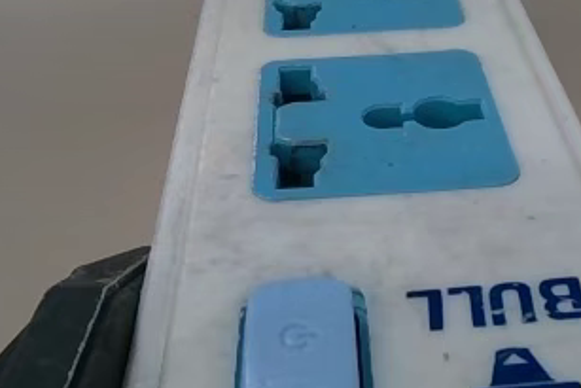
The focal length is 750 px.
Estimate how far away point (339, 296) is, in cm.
7.1
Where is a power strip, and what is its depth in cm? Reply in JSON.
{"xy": [415, 383], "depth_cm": 6.7}
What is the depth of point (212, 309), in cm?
7.4
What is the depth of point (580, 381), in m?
0.066
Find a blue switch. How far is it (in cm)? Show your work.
Pixel: (301, 385)
Endpoints: (241, 363), (358, 363)
Apparent size = 358 - 241 = 117 px
Real size: about 1.0 cm
Depth = focal length * real size / apparent size = 750 * 1.0 / 117 = 6.4 cm
